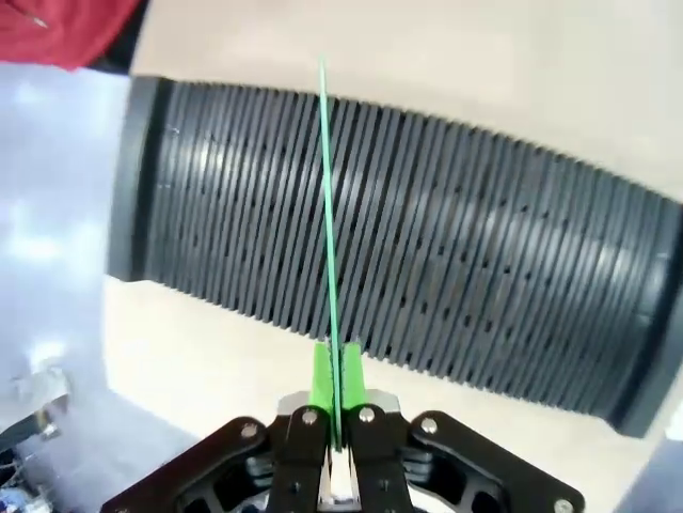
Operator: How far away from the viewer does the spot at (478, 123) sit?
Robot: The range from the camera to the spot at (478, 123) is 25.6 cm.
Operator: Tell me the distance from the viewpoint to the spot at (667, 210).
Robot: Measured from the camera, the spot at (667, 210) is 20.6 cm away.
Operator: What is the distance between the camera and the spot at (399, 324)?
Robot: The distance between the lens and the spot at (399, 324) is 27.4 cm.
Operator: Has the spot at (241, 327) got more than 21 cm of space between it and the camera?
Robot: Yes
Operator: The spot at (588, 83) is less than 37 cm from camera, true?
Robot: Yes
